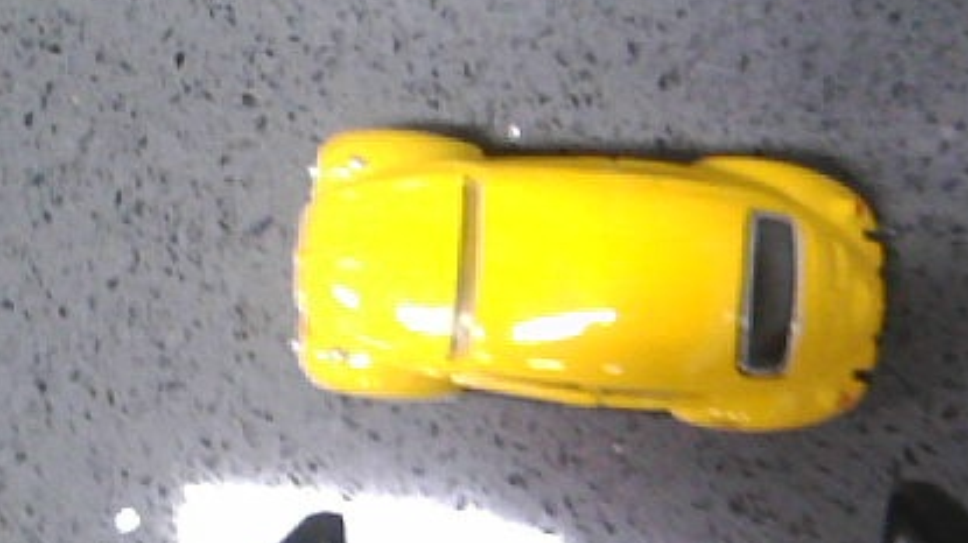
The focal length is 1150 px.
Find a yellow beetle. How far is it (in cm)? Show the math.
Position in the image: (705, 292)
Opposite edges: (297, 253), (883, 306)
Size in pixels = sqrt((883 - 297)^2 + (306 - 253)^2) = 588 px
Actual size ≈ 10.2 cm
Depth = focal length * actual size / size in pixels = 1150 * 10.2 / 588 = 19.9 cm
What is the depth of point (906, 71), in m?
0.215
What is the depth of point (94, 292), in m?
0.230
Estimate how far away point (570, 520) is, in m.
0.218
